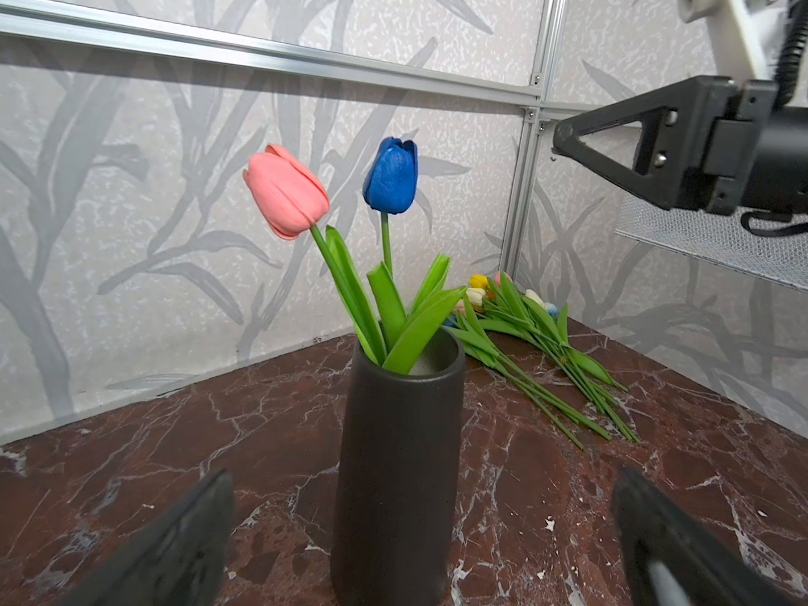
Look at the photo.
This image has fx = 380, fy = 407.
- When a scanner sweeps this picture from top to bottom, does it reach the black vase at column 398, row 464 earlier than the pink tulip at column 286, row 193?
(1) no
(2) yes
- (1) no
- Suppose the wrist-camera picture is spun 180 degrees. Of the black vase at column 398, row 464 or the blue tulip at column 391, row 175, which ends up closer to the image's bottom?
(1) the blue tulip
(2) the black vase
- (1) the blue tulip
